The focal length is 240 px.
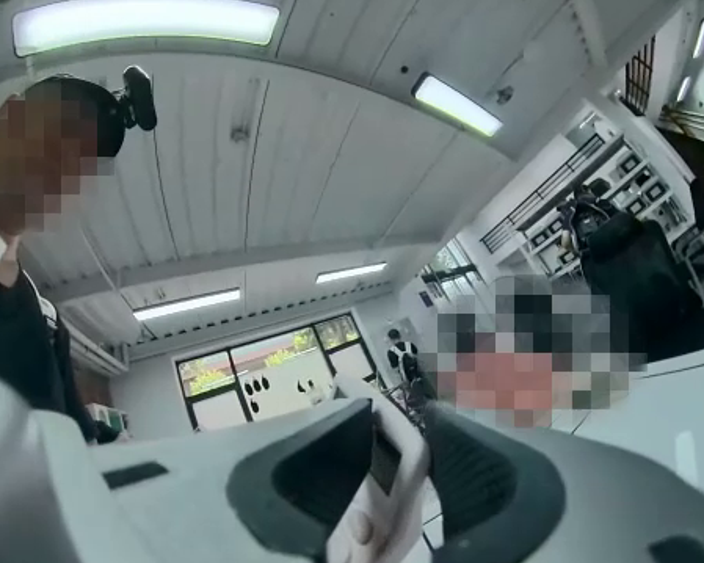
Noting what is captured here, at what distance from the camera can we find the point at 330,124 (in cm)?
173.9

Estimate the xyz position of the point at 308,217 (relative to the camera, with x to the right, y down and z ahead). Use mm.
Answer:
(-499, -714, 2641)

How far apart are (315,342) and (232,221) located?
119.61 inches

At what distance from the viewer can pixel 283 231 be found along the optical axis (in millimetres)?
2686

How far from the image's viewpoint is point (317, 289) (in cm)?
436.9

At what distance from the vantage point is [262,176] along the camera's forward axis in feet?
6.43

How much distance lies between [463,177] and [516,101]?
1220 millimetres

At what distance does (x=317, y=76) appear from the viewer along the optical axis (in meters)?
1.22

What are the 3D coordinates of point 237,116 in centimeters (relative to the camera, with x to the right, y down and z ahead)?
(-83.0, -112.1, 143.0)

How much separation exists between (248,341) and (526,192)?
8.20 meters

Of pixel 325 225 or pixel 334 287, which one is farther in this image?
pixel 334 287

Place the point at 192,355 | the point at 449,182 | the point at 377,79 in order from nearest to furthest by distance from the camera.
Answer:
1. the point at 377,79
2. the point at 449,182
3. the point at 192,355

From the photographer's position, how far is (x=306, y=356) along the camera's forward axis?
449.1 centimetres

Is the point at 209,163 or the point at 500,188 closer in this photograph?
the point at 209,163

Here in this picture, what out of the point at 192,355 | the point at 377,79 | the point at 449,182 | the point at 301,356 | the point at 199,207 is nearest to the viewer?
the point at 377,79

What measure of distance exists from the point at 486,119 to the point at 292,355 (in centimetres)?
458.5

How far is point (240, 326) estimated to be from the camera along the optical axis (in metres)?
4.08

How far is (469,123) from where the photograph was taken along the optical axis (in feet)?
5.55

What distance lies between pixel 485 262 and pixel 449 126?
15.989 feet

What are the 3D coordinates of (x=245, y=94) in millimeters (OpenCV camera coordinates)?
(-749, -1211, 1316)

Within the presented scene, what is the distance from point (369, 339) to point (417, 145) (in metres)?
3.67

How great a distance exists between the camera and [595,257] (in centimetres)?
90.5

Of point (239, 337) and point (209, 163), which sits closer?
point (209, 163)
